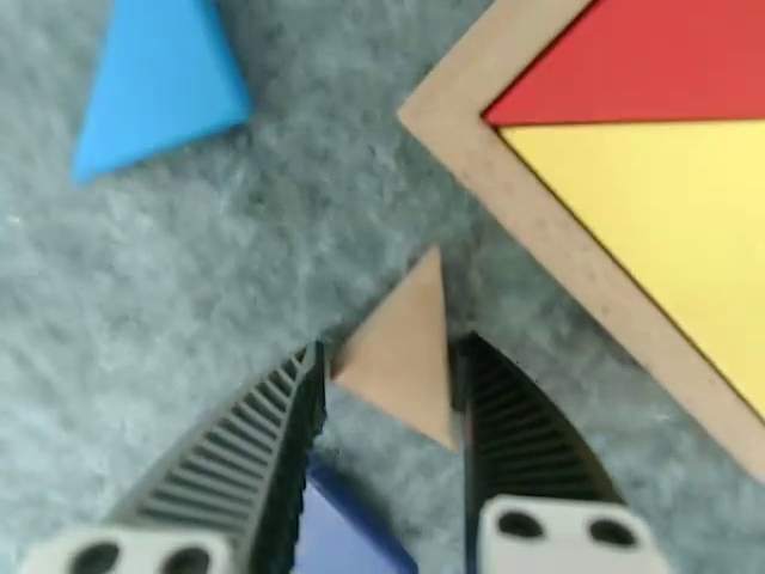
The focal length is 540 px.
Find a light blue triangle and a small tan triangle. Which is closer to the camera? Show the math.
Light blue triangle: pixel (161, 77), depth ≈ 8.8 cm
Small tan triangle: pixel (399, 364), depth ≈ 11.6 cm
Depths: 8.8 < 11.6
Answer: light blue triangle
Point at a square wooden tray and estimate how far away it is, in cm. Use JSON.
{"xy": [537, 227], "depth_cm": 10.2}
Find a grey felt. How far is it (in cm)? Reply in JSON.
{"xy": [178, 298], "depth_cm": 11.5}
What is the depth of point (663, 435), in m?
0.13
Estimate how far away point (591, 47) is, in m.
0.09
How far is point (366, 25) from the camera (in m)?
0.10
